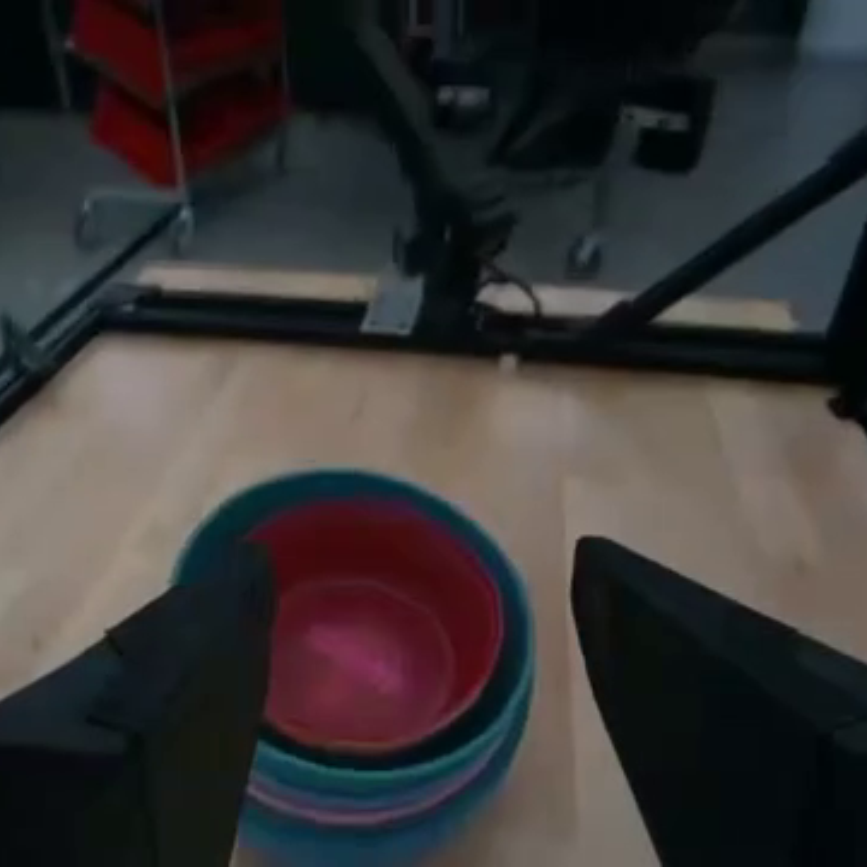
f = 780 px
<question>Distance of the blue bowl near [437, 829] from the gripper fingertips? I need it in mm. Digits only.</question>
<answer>231</answer>
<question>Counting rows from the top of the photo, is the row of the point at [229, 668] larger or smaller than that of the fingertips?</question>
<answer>larger</answer>
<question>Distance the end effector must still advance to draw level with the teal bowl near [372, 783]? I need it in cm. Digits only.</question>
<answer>11.5</answer>
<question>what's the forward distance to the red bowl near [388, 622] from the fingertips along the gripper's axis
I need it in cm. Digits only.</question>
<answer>21.4</answer>
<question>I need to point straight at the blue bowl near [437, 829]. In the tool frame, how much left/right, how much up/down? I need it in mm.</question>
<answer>19 to the right, 188 down</answer>
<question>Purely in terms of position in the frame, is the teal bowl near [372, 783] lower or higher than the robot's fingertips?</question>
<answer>lower</answer>
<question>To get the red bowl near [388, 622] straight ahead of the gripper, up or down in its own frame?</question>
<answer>down</answer>
